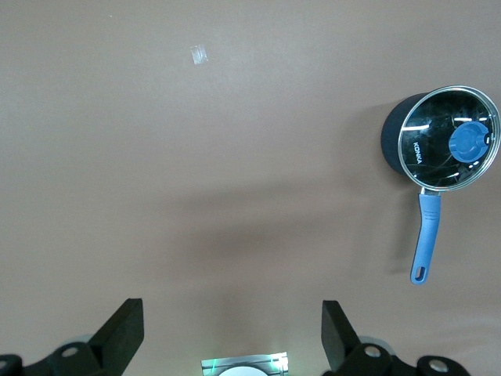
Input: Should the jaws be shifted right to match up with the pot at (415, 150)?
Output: Yes
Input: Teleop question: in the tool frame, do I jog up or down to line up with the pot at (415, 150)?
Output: Up
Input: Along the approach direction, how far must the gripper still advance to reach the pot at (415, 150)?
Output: ~34.0 centimetres
